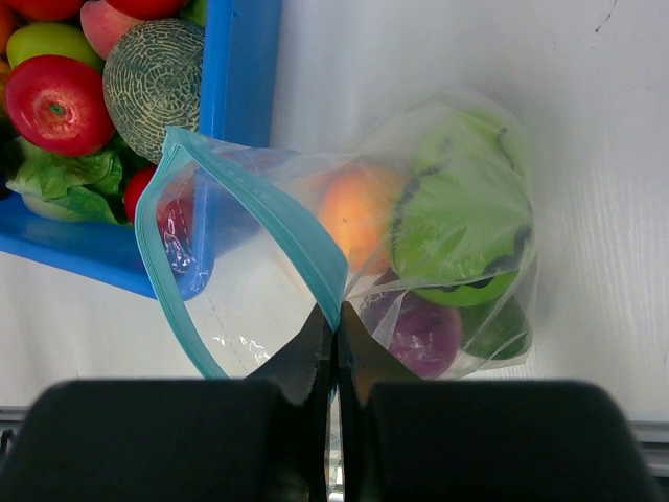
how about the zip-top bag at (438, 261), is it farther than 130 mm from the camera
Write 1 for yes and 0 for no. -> 1
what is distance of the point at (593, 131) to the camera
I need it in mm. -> 304 mm
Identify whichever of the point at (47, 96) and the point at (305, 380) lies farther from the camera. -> the point at (47, 96)
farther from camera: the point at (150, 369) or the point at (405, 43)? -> the point at (150, 369)
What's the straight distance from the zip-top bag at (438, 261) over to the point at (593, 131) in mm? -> 162 mm
